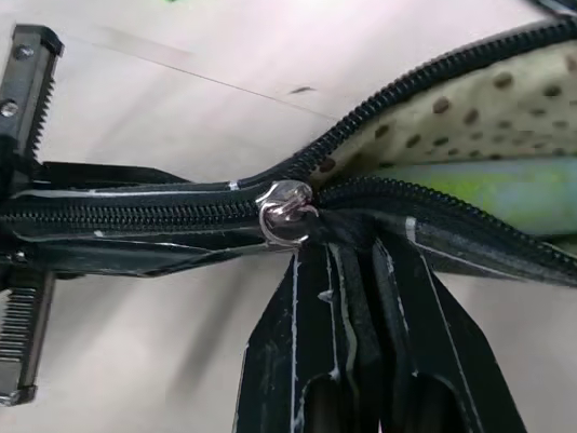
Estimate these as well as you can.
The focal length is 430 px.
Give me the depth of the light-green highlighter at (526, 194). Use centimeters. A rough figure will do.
The camera is 11 centimeters from the light-green highlighter at (526, 194).
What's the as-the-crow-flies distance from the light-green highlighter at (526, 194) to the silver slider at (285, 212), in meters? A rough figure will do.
Straight line: 0.07 meters.
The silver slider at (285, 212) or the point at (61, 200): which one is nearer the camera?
The silver slider at (285, 212) is the nearer one.
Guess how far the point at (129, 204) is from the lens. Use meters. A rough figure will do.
The camera is 0.10 meters from the point at (129, 204).
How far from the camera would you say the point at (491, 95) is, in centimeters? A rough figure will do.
Roughly 8 centimeters from the viewpoint.
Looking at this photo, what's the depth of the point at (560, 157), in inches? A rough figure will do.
I'd estimate 5 inches.
